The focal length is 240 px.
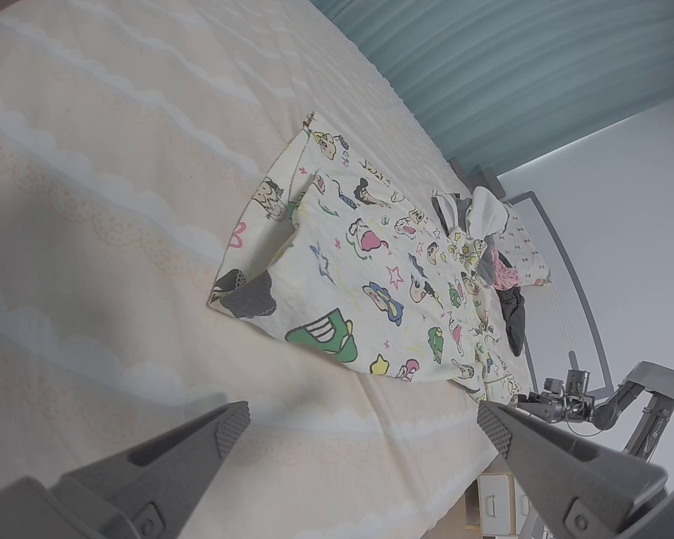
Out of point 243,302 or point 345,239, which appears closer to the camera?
point 243,302

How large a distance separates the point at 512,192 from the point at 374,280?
6.481ft

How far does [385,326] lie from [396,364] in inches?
1.35

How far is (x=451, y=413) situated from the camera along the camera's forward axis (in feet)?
0.828

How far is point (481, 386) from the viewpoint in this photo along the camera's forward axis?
1.060ft

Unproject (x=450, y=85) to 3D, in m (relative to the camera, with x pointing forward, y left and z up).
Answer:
(1.146, -0.639, 1.102)

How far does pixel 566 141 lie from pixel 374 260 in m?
2.309

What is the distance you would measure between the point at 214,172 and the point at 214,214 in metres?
0.033

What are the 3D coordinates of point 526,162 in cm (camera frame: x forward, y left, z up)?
(155.0, -152.1, 91.6)

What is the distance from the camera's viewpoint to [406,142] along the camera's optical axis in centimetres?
63.9

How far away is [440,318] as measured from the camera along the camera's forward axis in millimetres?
293

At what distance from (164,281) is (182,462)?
0.085 m

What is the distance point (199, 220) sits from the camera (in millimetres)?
132

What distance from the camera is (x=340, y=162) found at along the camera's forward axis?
280 mm

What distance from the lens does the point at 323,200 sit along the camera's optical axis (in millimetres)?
186

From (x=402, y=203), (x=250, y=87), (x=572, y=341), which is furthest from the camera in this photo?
(x=572, y=341)

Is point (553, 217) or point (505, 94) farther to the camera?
point (553, 217)

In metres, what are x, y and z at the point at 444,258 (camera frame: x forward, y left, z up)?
(0.446, -0.208, 0.022)

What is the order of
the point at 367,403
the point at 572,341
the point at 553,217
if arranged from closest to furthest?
the point at 367,403 < the point at 572,341 < the point at 553,217

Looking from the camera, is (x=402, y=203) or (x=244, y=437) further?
(x=402, y=203)

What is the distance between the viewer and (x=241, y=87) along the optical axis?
20.3 cm

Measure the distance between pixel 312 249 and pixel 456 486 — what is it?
32.1 cm

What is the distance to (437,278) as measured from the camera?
1.180ft
